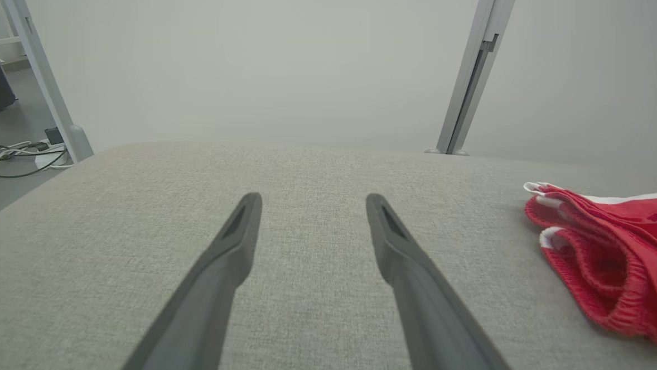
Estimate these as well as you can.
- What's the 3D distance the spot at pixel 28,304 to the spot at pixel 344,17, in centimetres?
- 62.3 centimetres
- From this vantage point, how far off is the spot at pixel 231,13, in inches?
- 22.2 inches
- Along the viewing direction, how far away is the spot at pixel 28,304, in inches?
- 6.7 inches
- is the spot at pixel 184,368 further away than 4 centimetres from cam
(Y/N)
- Y
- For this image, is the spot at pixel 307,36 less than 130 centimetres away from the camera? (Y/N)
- Y
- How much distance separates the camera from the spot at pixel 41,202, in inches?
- 10.8 inches
